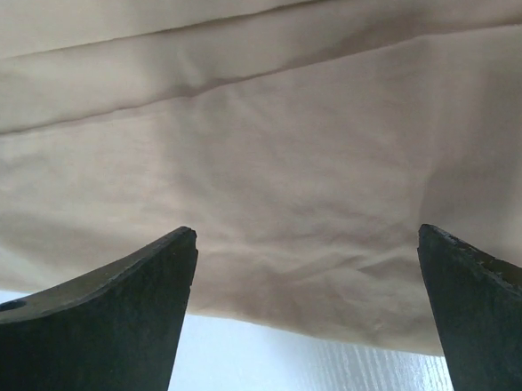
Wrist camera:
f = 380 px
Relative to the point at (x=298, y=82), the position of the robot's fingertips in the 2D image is lower.
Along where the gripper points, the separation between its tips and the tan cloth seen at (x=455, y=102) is 2.8 centimetres.
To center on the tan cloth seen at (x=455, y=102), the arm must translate right.
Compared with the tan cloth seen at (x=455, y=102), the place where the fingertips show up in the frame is lower.
